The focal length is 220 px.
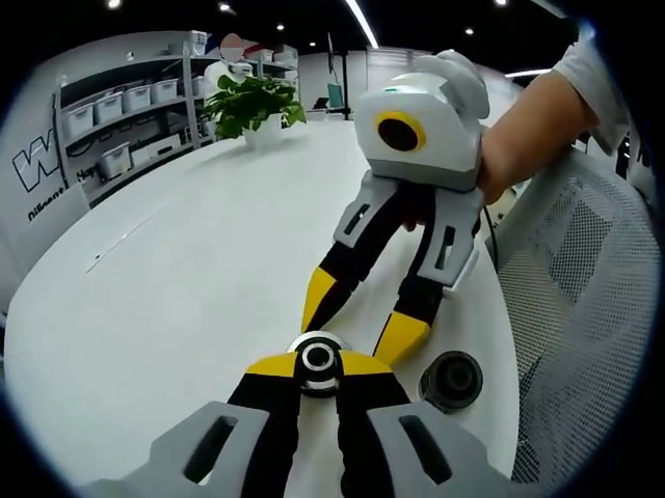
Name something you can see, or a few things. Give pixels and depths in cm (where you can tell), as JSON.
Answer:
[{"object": "mesh chair", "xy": [592, 312]}, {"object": "small metal wheel", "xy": [317, 358], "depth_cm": 12.3}]

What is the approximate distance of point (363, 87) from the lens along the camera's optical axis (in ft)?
13.596

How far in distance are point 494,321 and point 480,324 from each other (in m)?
0.018

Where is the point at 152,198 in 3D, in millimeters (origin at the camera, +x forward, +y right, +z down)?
(422, -444, -137)

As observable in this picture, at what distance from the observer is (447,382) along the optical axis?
101mm

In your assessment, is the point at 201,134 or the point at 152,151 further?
the point at 201,134

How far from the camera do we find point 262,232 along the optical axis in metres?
0.265

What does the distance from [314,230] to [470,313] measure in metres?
0.194

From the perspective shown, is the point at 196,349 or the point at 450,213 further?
the point at 196,349

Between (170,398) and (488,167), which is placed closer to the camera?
(170,398)

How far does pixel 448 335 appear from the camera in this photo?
0.146 m

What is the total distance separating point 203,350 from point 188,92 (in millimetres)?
2589

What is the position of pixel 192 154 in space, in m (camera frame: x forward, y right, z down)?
(0.886, -0.674, -0.498)

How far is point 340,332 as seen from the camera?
0.156m

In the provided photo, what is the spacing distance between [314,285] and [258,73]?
380.4 cm

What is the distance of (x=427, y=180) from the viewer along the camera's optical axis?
12.1 centimetres

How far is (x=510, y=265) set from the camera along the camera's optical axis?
0.207m

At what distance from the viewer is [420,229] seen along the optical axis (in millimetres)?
262
